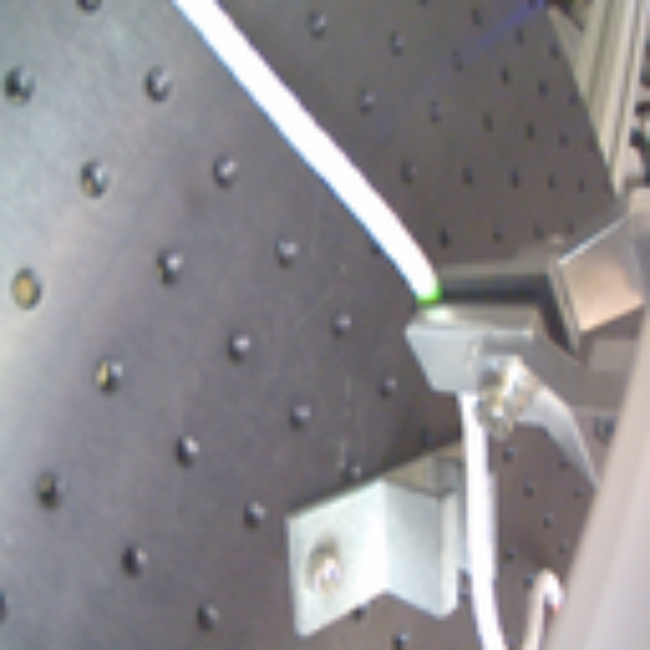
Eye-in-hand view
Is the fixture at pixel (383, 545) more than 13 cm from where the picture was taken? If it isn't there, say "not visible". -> Yep.
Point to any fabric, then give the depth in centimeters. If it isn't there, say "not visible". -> not visible
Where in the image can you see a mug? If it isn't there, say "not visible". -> not visible
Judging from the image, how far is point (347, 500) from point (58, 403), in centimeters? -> Looks like 8.9 cm.
